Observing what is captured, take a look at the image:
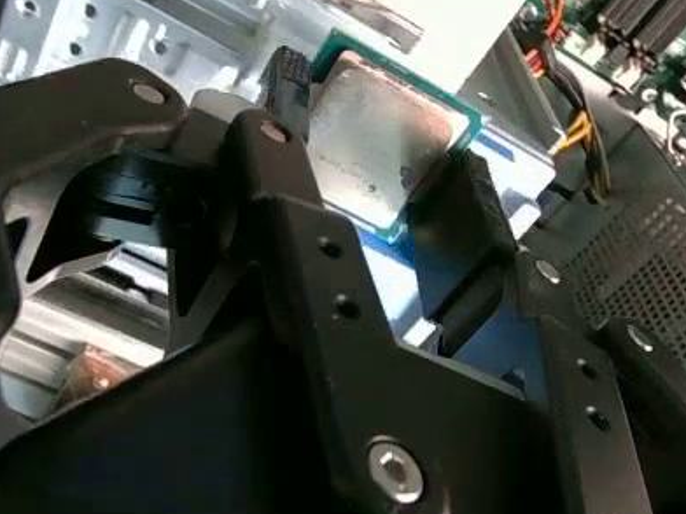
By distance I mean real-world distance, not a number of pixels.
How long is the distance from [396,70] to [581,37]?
20.1 cm

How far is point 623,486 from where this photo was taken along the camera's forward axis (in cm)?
8.2

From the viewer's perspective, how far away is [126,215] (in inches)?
4.24

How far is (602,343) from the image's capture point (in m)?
0.120

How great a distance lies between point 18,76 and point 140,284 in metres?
0.069

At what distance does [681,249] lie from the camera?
28.4cm

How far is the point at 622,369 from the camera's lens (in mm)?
117

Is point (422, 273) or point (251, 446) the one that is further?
point (422, 273)

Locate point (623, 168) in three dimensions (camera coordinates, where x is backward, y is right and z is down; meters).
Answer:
(-0.341, 0.138, -0.044)

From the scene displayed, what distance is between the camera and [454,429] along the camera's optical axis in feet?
0.279

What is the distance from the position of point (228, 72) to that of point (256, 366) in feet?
0.361

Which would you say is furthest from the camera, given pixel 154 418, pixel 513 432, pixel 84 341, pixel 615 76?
pixel 84 341

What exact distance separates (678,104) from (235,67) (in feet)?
0.790

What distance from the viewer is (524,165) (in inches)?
7.24

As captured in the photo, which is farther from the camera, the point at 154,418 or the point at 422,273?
the point at 422,273

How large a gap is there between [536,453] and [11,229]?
2.89 inches

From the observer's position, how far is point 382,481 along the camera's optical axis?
0.065 m

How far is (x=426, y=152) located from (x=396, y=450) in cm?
9.4

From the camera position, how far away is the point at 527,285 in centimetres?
11.7

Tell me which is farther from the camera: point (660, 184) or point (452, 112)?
point (660, 184)

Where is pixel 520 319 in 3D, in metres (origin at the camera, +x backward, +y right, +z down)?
(-0.110, 0.028, 0.010)

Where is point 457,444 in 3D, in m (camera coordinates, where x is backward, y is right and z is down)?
(-0.083, 0.014, 0.022)

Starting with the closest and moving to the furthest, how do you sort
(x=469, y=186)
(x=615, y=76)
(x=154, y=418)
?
(x=154, y=418)
(x=469, y=186)
(x=615, y=76)
